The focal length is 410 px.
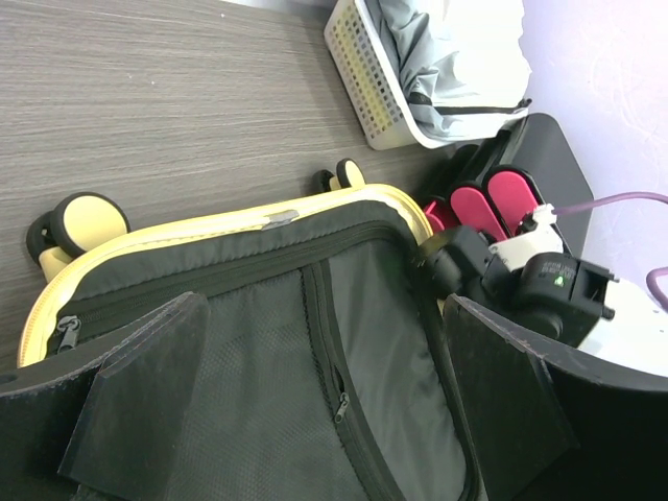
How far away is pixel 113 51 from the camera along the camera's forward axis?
390 mm

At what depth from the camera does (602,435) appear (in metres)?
0.065

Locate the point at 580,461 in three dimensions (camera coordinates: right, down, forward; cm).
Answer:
(4.3, 3.7, 7.1)

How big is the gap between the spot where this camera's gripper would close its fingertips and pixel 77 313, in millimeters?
176

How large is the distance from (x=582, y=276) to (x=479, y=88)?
0.320 m

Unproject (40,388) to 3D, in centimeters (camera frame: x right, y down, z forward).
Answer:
(-4.7, 2.2, 6.4)

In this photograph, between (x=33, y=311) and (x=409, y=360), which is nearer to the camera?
(x=33, y=311)

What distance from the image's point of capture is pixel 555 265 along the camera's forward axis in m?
0.366

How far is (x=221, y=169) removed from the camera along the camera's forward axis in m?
0.437

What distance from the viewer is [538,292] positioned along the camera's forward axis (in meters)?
0.347

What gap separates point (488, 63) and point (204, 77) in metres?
0.373

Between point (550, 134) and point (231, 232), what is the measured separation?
0.508 meters

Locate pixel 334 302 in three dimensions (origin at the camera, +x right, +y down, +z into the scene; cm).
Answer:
(-0.1, 4.8, 40.1)

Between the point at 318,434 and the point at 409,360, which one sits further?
the point at 409,360

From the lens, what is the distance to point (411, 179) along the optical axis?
65.6cm

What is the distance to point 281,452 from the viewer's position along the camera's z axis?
0.336 meters

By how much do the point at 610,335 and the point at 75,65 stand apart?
51.2 centimetres

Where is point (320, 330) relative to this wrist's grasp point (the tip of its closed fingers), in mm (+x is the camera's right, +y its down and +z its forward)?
(-10, 55, 238)

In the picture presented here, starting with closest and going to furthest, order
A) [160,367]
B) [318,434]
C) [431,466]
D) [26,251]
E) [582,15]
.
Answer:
[160,367] < [26,251] < [318,434] < [431,466] < [582,15]

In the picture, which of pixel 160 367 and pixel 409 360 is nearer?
pixel 160 367

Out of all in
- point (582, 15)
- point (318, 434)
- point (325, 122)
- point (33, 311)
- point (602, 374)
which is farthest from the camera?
point (582, 15)

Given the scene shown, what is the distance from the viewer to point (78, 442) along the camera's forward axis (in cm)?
7.3

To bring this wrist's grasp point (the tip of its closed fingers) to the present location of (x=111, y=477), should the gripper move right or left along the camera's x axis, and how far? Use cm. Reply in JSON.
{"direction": "left", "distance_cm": 4.3}

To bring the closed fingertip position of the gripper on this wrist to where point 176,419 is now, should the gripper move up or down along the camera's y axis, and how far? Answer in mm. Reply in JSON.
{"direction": "down", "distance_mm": 31}

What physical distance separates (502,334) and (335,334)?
304mm

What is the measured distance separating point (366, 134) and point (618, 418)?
0.567 metres

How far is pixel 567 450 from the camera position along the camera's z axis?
0.075 metres
